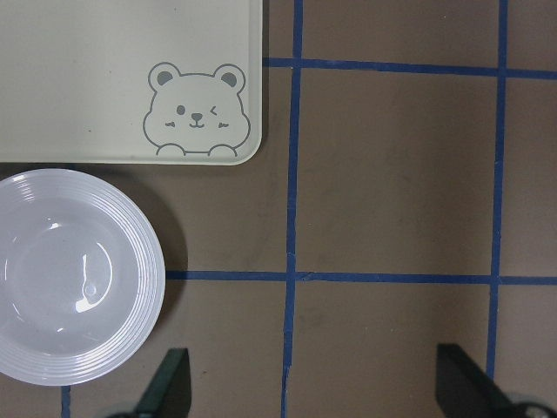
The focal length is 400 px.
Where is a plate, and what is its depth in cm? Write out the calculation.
Position in the image: (74, 279)
Edges: (82, 173), (82, 382)
Span in pixels = 382 - 173 = 209 px
Physical span ≈ 21.9 cm
Distance from the camera = focal length × physical span / span in pixels = 400 × 21.9 / 209 = 41.9 cm
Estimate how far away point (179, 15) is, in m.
0.440
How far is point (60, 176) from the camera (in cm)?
41.1
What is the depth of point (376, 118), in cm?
45.8
